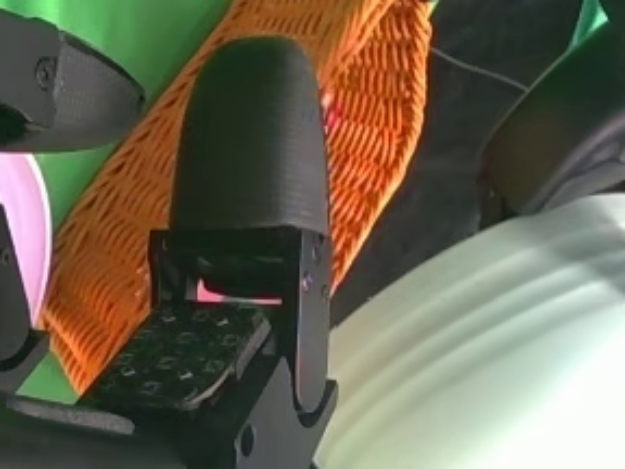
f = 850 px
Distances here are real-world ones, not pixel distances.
The estimated distance from the spot at pixel column 328, row 33 to the spot at pixel column 419, row 205 is 24.2 inches.
Of the spot at pixel column 328, row 33 and the spot at pixel column 452, row 7, nearest the camera position is the spot at pixel column 328, row 33.
Of the spot at pixel column 419, row 205 and the spot at pixel column 491, row 194, the shallower in depth is the spot at pixel column 491, row 194.
The range from the camera to the spot at pixel column 370, row 415 is 13.5 inches.
